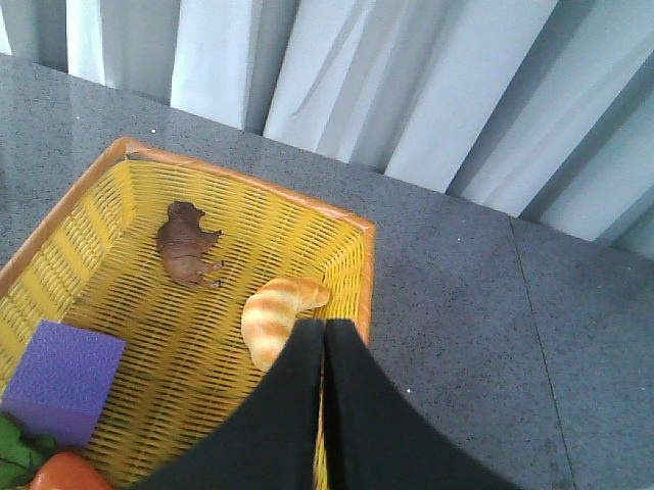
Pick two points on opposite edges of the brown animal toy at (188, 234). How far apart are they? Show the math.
Real size ≈ 8.7 cm
Edges: (187, 202), (192, 287)
Size in pixels = √((192 − 187)² + (287 − 202)²) = 85 px
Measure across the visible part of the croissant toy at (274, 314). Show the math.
Real size ≈ 9.0 cm
Edges: (248, 345), (306, 278)
Size in pixels = √((306 − 248)² + (345 − 278)²) = 89 px
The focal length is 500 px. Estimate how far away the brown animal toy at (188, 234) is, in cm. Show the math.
Distance = focal length × real size / size in pixels = 500 × 8.7 / 85 = 51.2 cm
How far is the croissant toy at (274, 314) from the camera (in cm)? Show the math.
Distance = focal length × real size / size in pixels = 500 × 9.0 / 89 = 50.6 cm
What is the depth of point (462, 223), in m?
0.71
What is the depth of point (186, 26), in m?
0.62
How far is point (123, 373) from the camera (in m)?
0.42
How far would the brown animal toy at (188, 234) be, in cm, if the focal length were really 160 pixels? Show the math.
Distance = focal length × real size / size in pixels = 160 × 8.7 / 85 = 16.4 cm
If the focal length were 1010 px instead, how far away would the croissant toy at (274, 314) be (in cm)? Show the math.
Distance = focal length × real size / size in pixels = 1010 × 9.0 / 89 = 102.1 cm
